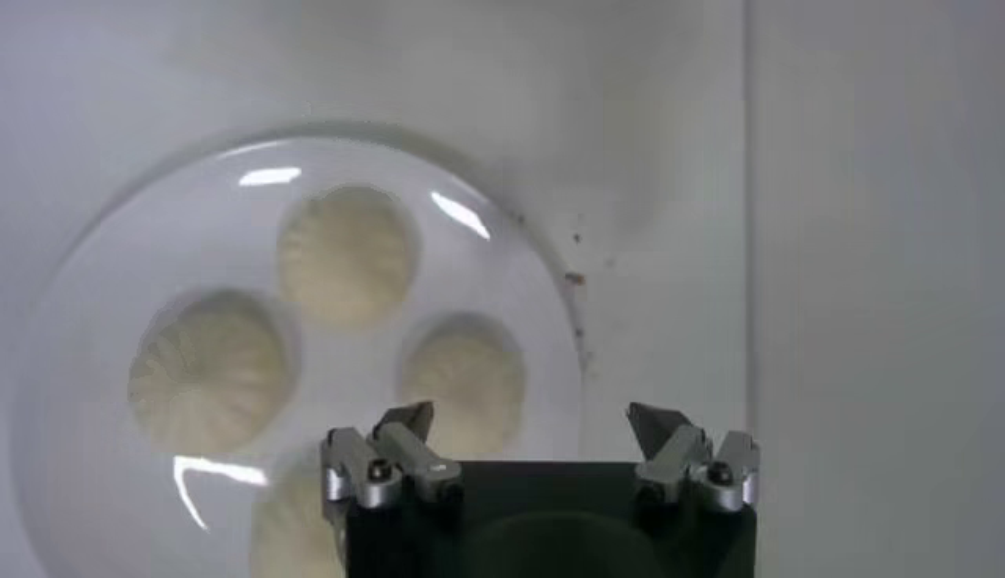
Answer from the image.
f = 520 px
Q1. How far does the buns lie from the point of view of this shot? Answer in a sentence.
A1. I'd estimate 31.0 cm.

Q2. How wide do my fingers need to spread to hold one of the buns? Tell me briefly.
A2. Best guess: 7.9 cm.

